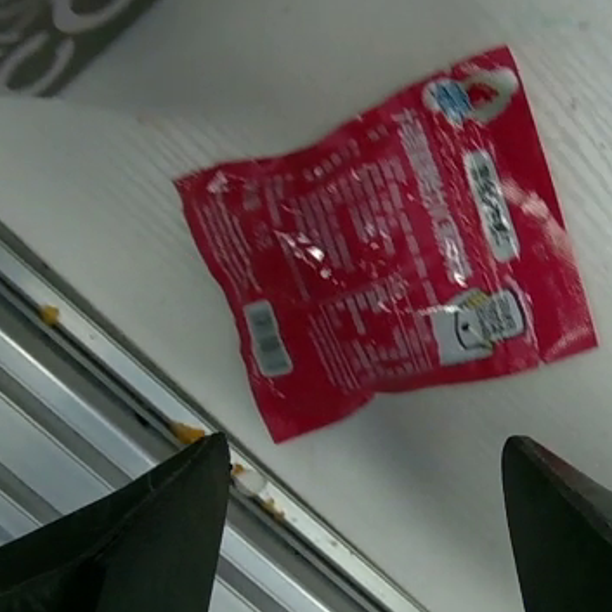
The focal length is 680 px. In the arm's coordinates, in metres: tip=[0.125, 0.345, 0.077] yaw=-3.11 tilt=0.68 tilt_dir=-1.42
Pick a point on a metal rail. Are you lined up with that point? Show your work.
Metal rail: pixel (13, 396)
Where the gripper would land, going straight down: (385, 389)
Offset right in the image ≈ -0.122 m
Offset up in the image ≈ -0.005 m
Image right, in the arm's axes = (cos(yaw), sin(yaw)) = (cos(-3.11), sin(-3.11)) = (-1.000, -0.032)
Image up, in the arm's axes = (-sin(yaw), cos(yaw)) = (0.032, -1.000)
Move = offset right · image right + offset up · image up = -0.122 · (-1.000, -0.032) + (-0.005) · (0.032, -1.000) = (0.122, 0.009) m
New position = tip + move = (0.125, 0.345) + (0.122, 0.009) = (0.247, 0.354) m
Length of the move = √(0.122² + 0.009²) = 0.122 m
Lined up (within 0.02 m)? 0.122 ≥ 0.02, so no
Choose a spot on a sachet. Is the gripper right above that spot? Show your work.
Sachet: pixel (384, 240)
Where the gripper would land, going straight down: (385, 389)
Offset right in the image ≈ -0.001 m
Offset up in the image ≈ 0.045 m
Image right, in the arm's axes = (cos(yaw), sin(yaw)) = (cos(-3.11), sin(-3.11)) = (-1.000, -0.032)
Image up, in the arm's axes = (-sin(yaw), cos(yaw)) = (0.032, -1.000)
Move = offset right · image right + offset up · image up = -0.001 · (-1.000, -0.032) + 0.045 · (0.032, -1.000) = (0.002, -0.045) m
New position = tip + move = (0.125, 0.345) + (0.002, -0.045) = (0.127, 0.300) m
Length of the move = √(0.002² + (-0.045)²) = 0.045 m
Lined up (within 0.02 m)? 0.045 ≥ 0.02, so no
